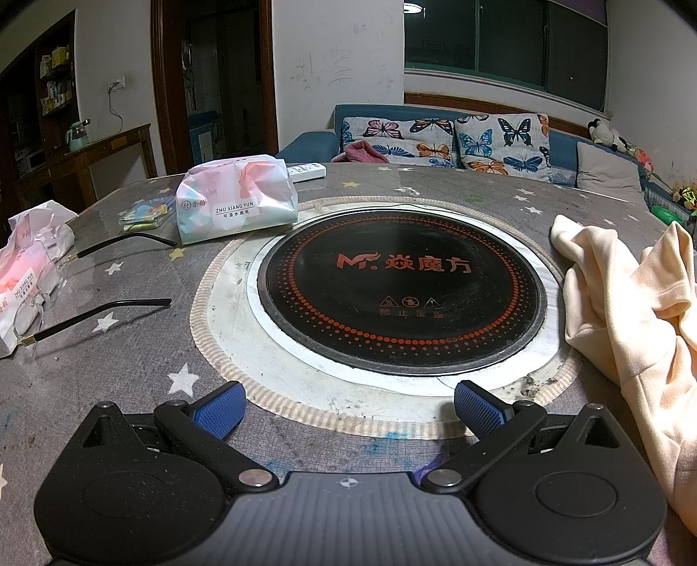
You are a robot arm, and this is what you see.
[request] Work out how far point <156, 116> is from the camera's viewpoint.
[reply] 169.3 cm or so.
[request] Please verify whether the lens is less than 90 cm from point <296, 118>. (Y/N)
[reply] N
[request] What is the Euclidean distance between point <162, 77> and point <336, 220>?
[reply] It comes to 229.1 cm.
